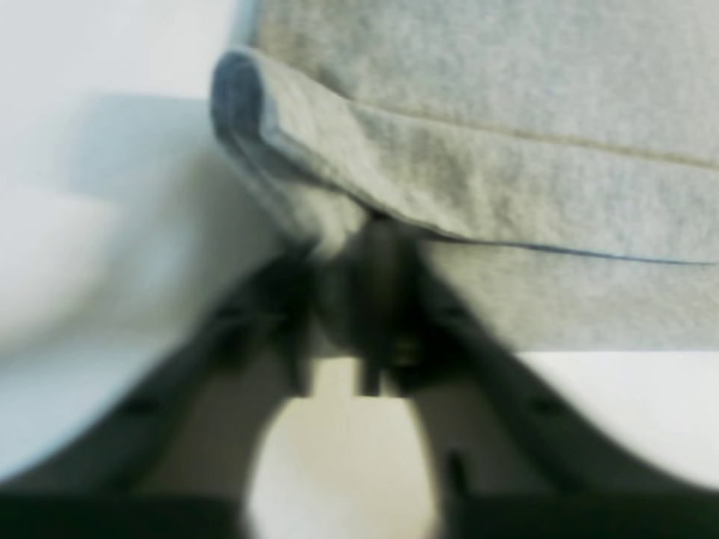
What depth does the camera see the point at (233,188) at?
Answer:
About 110 mm.
If I'm looking through this camera, how far away is the point at (460,116)?
Answer:
It's about 133 mm away.
i need the depth for the point at (686,420)
Answer:
Roughly 174 mm.
What is the depth value of the point at (644,38)?
Answer:
It's roughly 160 mm from the lens.
Find the distance between the point at (356,409) and the point at (641,426).
Answer:
Approximately 125 mm.
Tell me the distance from the viewpoint to the point at (593,89).
Answer:
I'd estimate 152 mm.
What's the z-distance of the point at (641,426) from the camera?
Answer:
Roughly 165 mm.
distance from camera to the point at (356,409)?
Answer:
That's 121 mm.
